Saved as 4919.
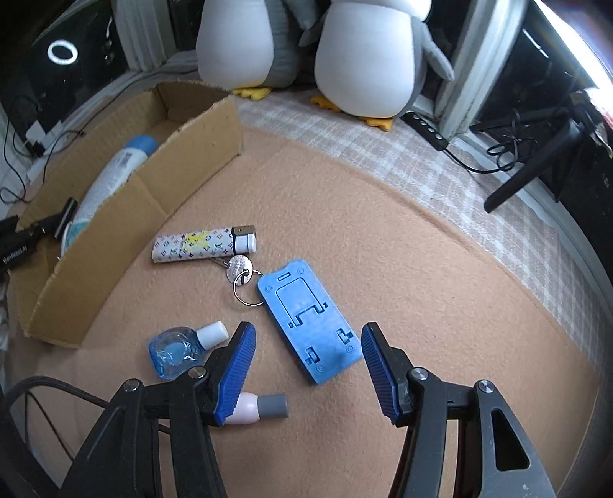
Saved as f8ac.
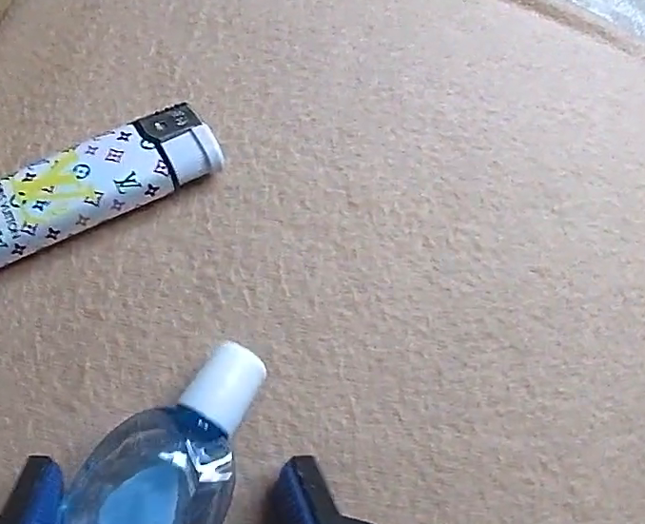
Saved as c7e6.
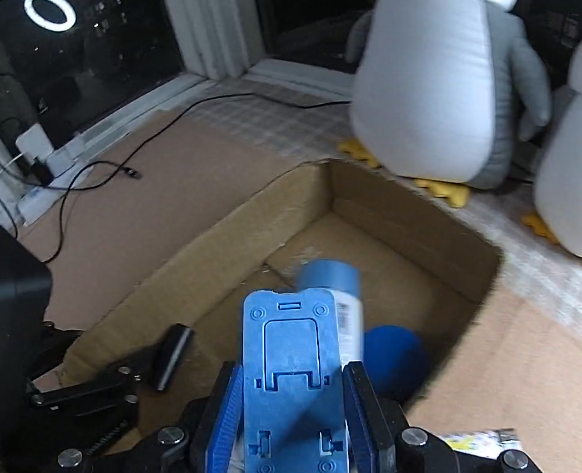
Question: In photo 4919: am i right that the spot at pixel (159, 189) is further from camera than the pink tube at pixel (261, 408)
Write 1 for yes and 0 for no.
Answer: 1

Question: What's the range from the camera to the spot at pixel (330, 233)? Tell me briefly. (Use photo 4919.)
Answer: About 6.9 inches from the camera.

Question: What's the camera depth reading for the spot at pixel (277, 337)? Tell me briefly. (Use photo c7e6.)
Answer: Its depth is about 4.7 inches.

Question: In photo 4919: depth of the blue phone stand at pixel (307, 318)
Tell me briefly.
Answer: Approximately 5.6 inches.

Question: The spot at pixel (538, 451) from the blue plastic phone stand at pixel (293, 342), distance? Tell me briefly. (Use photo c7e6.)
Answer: I'd say 7.7 inches.

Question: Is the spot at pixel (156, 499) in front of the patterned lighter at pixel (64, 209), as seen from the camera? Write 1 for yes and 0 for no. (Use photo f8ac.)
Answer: 1

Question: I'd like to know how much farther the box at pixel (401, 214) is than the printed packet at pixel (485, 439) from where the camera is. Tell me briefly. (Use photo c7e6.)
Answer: by 3.6 inches

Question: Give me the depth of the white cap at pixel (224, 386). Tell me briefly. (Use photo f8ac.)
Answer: Roughly 4.7 inches.

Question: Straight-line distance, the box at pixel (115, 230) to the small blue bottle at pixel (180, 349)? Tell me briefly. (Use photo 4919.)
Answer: ~3.7 inches

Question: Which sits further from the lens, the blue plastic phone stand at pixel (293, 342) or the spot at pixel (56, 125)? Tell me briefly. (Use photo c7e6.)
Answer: The spot at pixel (56, 125) is farther.

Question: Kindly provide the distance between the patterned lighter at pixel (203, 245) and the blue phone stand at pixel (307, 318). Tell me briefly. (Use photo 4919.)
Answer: ~3.4 inches

